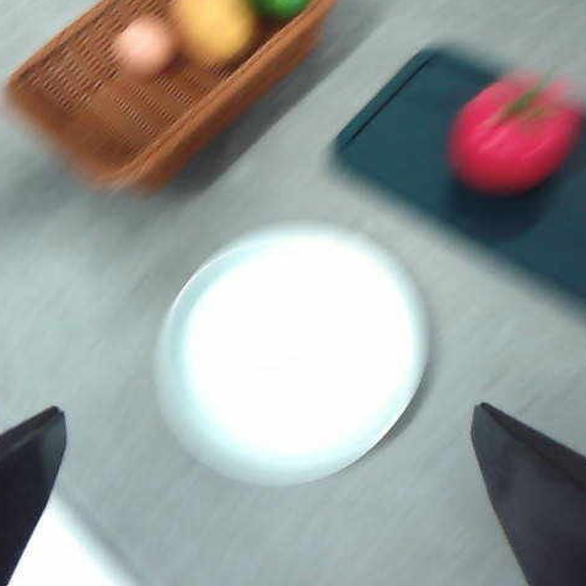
Prompt: If you stood where the camera is, facing the same way, which way, right or left, would you turn your head to look straight at the tomato near <514, 134>?
Response: right

Prompt: To put the dark tray near <580, 230> dead centre, is aiming the camera a bit more to the left the correct fix?
Response: no

